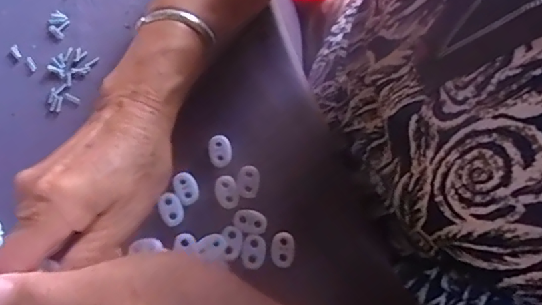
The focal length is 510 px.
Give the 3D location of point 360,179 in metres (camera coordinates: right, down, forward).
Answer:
(0.065, 0.020, 0.386)

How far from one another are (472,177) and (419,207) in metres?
0.053

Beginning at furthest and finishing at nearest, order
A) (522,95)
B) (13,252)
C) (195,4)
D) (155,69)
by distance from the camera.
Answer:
(195,4) → (155,69) → (13,252) → (522,95)

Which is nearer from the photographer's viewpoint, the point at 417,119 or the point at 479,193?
the point at 479,193

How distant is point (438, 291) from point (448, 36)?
21.7cm

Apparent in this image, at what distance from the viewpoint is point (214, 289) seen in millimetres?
246

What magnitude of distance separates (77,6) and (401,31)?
24.7 cm

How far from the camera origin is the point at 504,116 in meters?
0.215

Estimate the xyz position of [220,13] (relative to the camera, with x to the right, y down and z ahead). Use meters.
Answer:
(-0.034, -0.093, 0.335)

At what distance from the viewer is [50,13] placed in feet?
1.239

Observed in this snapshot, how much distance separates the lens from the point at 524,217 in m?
0.221

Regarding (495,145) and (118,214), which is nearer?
(495,145)

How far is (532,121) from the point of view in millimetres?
206

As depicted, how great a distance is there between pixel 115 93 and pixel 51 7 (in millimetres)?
144

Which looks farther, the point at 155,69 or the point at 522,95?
the point at 155,69

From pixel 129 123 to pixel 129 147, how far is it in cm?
1.9

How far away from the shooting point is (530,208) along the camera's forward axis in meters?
0.217

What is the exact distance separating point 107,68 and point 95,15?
0.047m

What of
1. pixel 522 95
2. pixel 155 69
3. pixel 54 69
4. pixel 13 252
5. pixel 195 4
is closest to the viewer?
pixel 522 95

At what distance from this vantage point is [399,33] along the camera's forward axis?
0.292 m

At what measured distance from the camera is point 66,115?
35.3cm

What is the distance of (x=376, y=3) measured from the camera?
31.3 centimetres

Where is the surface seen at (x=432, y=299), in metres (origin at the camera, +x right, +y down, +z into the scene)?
(0.117, 0.109, 0.393)
